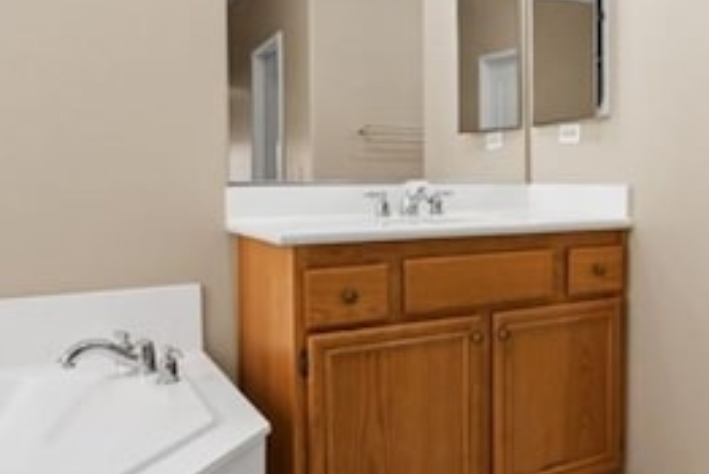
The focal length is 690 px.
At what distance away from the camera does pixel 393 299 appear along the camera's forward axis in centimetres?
176

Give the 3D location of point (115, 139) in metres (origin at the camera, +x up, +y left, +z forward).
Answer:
(0.27, 0.60, 1.99)

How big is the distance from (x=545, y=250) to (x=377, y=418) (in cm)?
65

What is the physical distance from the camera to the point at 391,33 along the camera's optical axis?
2.28 metres

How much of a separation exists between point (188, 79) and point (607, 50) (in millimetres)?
1252

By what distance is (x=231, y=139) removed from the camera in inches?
83.0

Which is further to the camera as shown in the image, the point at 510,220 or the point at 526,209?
the point at 526,209

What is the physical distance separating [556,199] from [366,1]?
916mm

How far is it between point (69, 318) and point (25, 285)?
13cm

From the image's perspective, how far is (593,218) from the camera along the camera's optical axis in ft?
6.83

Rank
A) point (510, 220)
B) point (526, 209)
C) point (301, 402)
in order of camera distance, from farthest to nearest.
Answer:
point (526, 209)
point (510, 220)
point (301, 402)

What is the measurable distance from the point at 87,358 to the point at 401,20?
1.36 m

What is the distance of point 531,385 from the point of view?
6.30ft

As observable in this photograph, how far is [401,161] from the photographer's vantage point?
232 centimetres

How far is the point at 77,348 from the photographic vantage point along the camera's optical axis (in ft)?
5.77

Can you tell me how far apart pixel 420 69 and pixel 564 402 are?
118 cm

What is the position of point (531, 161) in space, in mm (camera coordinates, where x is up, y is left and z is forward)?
(279, -659, 2429)

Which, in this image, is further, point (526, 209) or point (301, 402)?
point (526, 209)

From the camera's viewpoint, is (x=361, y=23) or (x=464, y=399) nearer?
(x=464, y=399)

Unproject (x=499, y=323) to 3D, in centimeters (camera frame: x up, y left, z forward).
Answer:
(-23, -41, 186)

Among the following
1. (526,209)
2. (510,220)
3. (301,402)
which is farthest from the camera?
(526,209)

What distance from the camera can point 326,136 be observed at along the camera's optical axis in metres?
2.22

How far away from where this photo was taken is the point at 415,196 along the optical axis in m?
2.29
